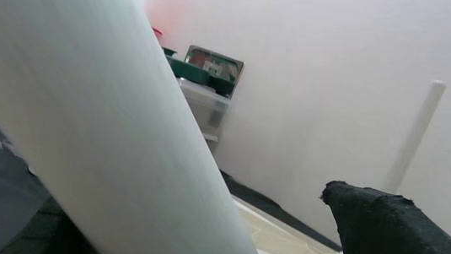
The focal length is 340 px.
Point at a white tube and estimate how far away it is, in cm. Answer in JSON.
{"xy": [43, 25], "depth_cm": 5.6}
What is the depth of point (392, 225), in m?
0.070
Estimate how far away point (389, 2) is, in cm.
86.2
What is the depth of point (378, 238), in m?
0.074
